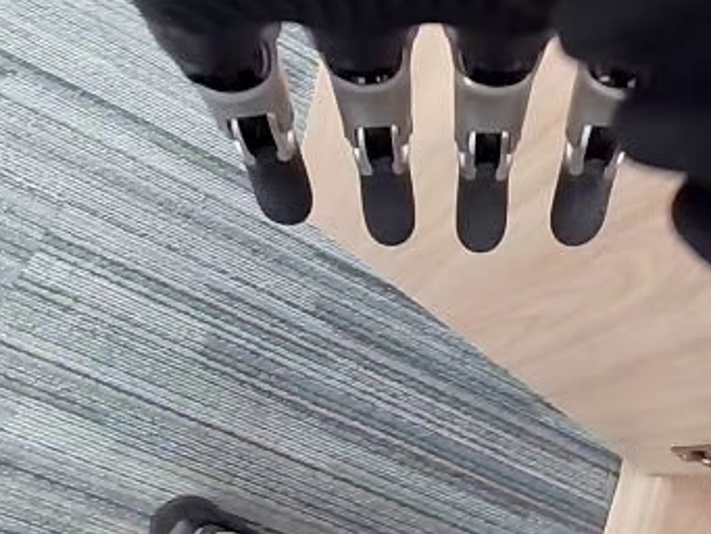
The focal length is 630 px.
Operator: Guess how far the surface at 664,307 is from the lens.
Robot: 34.8 centimetres
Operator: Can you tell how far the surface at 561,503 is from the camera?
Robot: 59.1 centimetres
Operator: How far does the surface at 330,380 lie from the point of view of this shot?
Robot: 59.0 centimetres
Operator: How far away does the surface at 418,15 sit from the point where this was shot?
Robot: 7.5 centimetres
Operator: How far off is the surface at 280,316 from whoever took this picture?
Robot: 60.2 centimetres
